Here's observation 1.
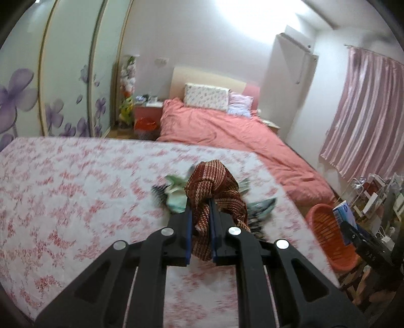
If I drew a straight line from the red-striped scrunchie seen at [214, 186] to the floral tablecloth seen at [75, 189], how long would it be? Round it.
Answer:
About 34 cm
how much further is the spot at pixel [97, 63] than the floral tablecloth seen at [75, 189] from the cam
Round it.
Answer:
About 88 cm
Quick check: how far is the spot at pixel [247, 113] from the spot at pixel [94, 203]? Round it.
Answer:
About 241 cm
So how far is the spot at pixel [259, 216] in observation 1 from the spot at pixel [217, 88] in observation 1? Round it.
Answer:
About 220 cm
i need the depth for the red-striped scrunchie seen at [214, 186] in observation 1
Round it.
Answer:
About 11 cm
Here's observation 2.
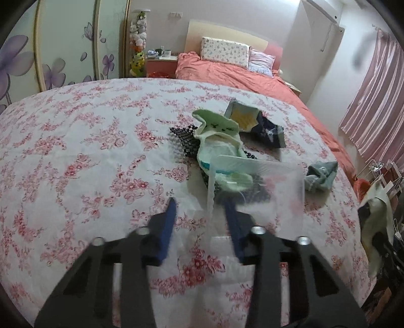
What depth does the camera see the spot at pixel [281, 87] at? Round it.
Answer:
About 158 cm
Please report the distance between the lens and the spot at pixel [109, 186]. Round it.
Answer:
About 14 cm
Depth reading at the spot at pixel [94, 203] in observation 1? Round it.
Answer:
About 26 cm
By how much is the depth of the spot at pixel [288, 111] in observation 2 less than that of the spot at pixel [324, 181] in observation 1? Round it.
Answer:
75 cm
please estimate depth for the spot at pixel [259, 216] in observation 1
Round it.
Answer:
About 31 cm
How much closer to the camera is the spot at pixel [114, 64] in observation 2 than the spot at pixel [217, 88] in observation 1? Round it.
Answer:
67 cm
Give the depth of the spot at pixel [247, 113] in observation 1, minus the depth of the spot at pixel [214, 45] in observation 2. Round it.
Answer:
72 cm
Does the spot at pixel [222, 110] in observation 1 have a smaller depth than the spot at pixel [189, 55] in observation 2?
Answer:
No
